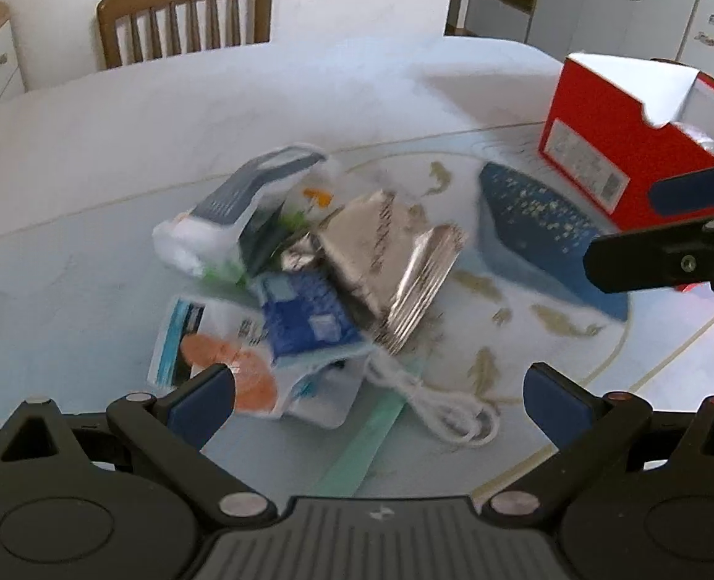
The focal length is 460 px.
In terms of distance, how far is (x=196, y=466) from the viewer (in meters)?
0.071

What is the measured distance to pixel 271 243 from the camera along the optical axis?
0.296m

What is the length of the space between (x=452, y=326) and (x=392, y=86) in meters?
0.344

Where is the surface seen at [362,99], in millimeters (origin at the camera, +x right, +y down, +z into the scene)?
(5, -206, 471)

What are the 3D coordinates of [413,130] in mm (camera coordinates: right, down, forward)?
(55, -157, 435)

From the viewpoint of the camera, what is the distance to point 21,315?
9.90 inches

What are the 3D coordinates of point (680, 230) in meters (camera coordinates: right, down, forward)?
(0.095, -0.016, 0.111)

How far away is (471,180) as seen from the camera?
0.384 m

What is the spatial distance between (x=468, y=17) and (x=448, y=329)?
10.674 ft

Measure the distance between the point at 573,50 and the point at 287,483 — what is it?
8.777 feet

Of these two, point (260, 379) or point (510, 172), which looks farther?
point (510, 172)

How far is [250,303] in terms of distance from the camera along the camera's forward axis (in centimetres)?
27.7

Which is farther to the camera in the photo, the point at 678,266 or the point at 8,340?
the point at 8,340

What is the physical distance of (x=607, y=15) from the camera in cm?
180.9

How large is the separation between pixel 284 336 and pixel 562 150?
12.85 inches

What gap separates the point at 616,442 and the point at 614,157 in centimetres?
34.7

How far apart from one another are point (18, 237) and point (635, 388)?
0.461 m

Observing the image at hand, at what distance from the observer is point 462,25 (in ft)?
9.355

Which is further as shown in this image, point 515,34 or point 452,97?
point 515,34

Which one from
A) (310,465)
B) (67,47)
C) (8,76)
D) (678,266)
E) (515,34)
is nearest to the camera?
(678,266)

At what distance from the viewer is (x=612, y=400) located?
0.091 meters

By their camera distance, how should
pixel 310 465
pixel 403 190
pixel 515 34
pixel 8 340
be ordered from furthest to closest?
pixel 515 34 → pixel 403 190 → pixel 8 340 → pixel 310 465

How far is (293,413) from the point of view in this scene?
21.8 centimetres
